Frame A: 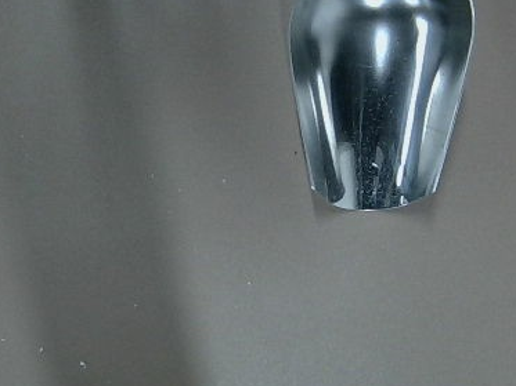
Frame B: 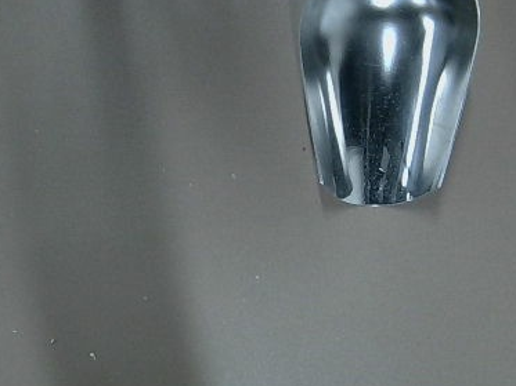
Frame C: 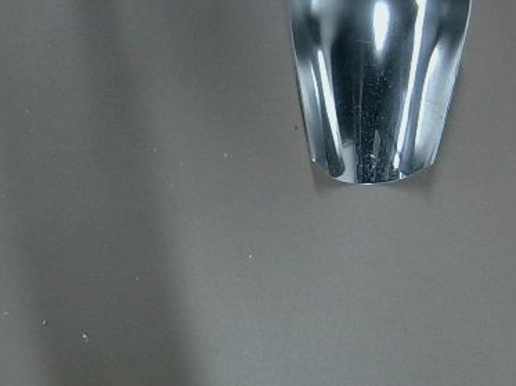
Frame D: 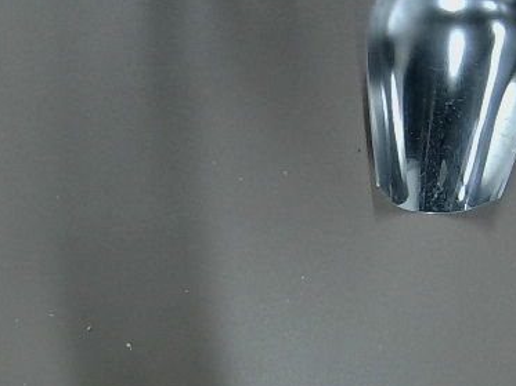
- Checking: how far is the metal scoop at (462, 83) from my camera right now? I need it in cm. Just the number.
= 35.2
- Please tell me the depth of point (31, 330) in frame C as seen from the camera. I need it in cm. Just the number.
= 38.8
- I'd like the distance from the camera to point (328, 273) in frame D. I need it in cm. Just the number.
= 38.0
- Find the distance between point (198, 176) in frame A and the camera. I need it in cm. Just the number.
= 38.0
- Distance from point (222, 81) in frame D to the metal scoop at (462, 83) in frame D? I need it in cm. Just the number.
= 13.6
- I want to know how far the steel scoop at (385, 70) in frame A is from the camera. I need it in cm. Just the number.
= 34.9
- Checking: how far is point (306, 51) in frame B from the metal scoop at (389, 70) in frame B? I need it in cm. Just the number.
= 4.7
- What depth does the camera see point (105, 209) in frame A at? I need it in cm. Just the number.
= 38.1
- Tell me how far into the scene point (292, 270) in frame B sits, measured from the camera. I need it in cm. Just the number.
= 38.7
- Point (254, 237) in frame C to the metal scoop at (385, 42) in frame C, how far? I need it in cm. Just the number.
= 13.5
